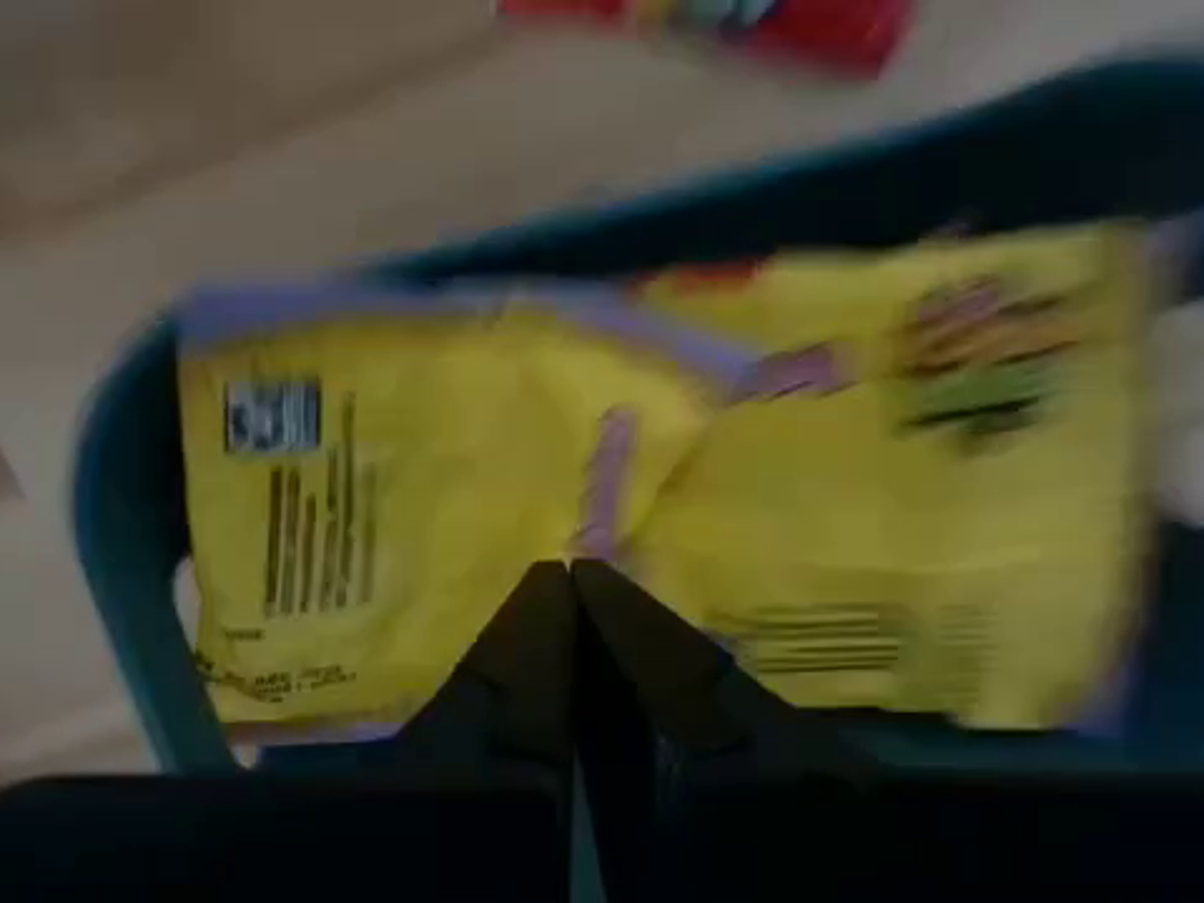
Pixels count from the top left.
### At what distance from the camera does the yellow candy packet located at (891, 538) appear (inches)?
4.5in

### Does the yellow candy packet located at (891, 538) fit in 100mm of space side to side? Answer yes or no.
yes

